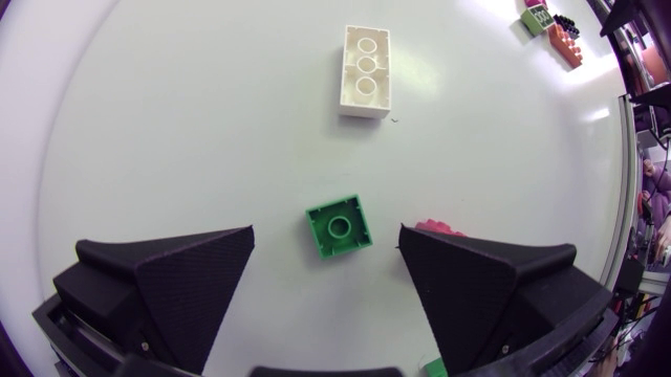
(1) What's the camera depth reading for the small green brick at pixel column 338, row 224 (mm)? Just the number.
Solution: 136
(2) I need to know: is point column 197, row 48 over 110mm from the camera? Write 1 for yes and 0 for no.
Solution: 1
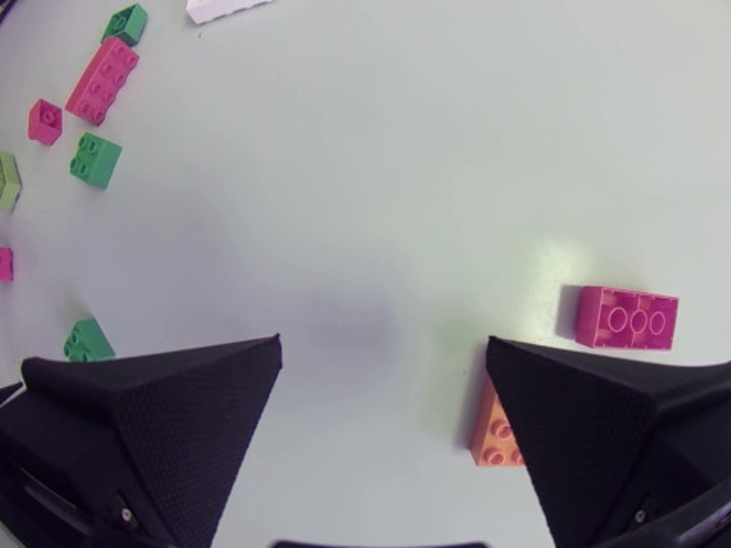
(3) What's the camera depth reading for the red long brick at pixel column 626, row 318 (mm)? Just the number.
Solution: 141
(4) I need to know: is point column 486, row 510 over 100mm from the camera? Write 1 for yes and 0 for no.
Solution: 1
